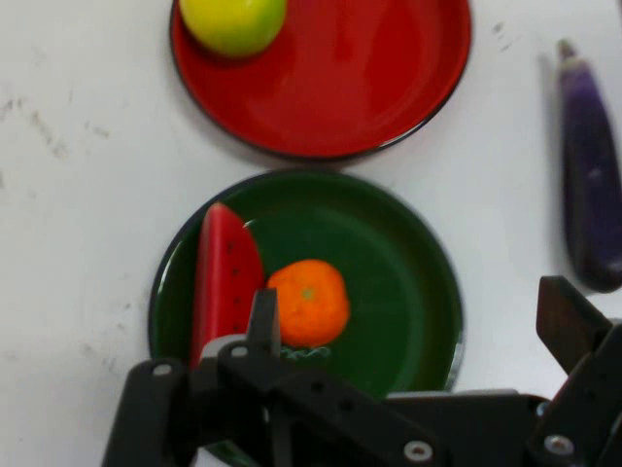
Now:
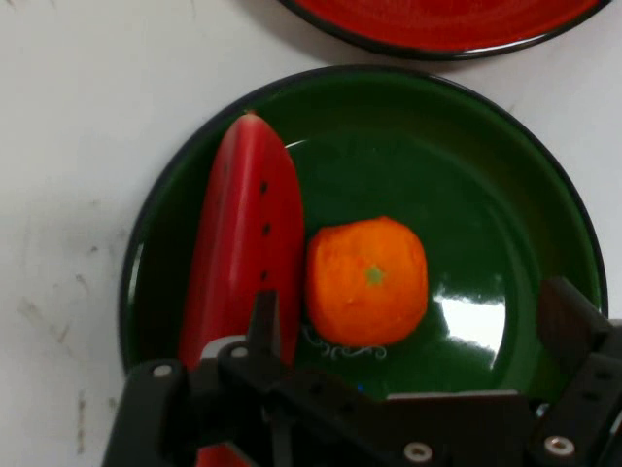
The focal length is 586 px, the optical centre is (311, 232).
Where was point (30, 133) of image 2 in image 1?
[81, 236]
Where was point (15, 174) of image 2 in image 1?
[73, 263]
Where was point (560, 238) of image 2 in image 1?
[430, 263]
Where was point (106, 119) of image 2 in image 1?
[130, 221]
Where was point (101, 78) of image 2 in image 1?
[125, 195]
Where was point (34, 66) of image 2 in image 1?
[81, 193]
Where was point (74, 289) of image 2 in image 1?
[116, 334]
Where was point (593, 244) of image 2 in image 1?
[451, 264]
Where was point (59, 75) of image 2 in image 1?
[98, 197]
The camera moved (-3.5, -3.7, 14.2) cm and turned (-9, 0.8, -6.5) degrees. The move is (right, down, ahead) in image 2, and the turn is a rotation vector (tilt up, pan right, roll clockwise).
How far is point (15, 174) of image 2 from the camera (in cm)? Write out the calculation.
In image 1: (73, 263)
Lens distortion: small
Corrected for the turn = (73, 263) rotated by (9, -0.8, 6.5) degrees = (65, 143)
Parallax in x = 65 − 15 = 50 px
Pixels from centre = 65 − 311 = -246 px
Depth = (focal length × move right − pixels from centre × move ahead) ÷ parallax = (586 × (-3.5) − (-246) × 14.2) ÷ 50 = (-2051 − (-3493.2)) ÷ 50 = 1442.2 ÷ 50 = 28.8 cm
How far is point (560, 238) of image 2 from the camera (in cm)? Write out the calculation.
In image 1: (430, 263)
Lens distortion: small
Corrected for the turn = (430, 263) rotated by (9, -0.8, 6.5) degrees = (423, 184)
Parallax in x = 423 − 560 = -137 px
Pixels from centre = 423 − 311 = 112 px
Depth = (focal length × move right − pixels from centre × move ahead) ÷ parallax = (586 × (-3.5) − 112 × 14.2) ÷ (-137) = (-2051 − 1590.4) ÷ (-137) = -3641.4 ÷ (-137) = 26.6 cm
